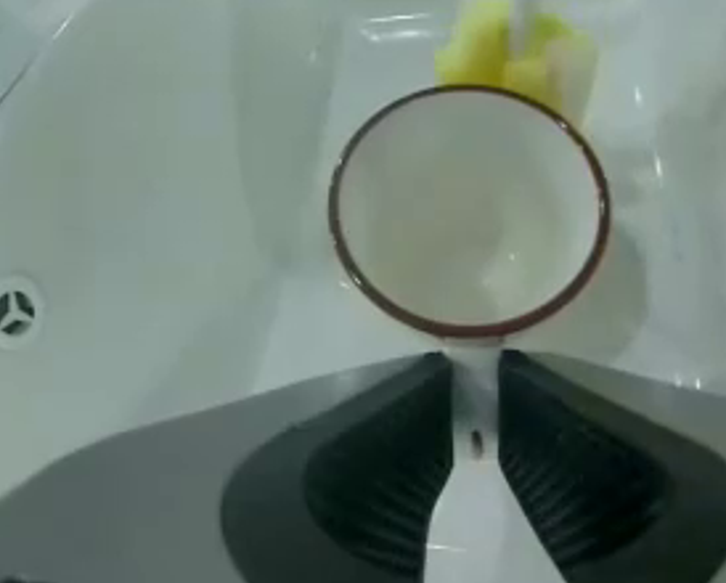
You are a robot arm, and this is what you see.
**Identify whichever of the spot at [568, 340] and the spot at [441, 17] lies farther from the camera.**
The spot at [441, 17]

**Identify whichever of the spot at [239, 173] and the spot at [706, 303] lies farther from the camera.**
The spot at [239, 173]

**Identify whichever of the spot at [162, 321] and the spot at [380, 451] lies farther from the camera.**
The spot at [162, 321]

